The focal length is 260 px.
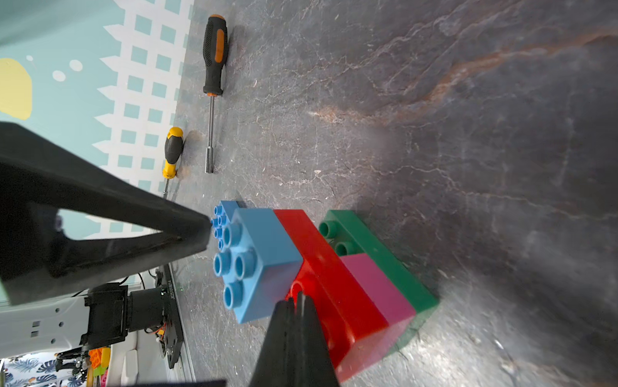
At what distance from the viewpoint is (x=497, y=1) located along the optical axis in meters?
0.11

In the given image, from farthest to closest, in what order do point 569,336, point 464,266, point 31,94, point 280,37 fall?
1. point 31,94
2. point 280,37
3. point 464,266
4. point 569,336

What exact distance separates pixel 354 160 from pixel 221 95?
0.26 metres

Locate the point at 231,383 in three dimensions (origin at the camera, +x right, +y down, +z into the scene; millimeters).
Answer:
(-82, 184, 278)

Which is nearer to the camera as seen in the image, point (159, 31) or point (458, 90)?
point (458, 90)

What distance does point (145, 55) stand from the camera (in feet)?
1.76

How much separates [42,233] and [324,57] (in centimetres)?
18.2

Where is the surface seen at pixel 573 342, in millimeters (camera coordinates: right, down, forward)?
(84, 44, 93)

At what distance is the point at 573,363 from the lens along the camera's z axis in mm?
93

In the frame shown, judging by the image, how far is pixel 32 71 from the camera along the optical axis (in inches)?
17.58

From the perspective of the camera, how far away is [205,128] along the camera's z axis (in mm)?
395

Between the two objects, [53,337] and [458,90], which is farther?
[53,337]

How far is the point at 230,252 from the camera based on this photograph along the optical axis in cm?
11.6

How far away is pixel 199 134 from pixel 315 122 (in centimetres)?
29.5

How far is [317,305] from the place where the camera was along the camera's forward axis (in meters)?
0.10

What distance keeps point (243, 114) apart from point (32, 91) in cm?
51.0

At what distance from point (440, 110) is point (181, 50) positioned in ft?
2.09

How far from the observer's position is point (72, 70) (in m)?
0.48

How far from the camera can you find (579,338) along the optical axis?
9.2 cm

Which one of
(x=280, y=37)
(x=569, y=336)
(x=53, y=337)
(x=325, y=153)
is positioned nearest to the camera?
(x=569, y=336)

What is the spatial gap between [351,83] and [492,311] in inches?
5.14

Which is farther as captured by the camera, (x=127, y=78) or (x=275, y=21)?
(x=127, y=78)

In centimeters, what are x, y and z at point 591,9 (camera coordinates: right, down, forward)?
(9.3, -5.7, 8.9)
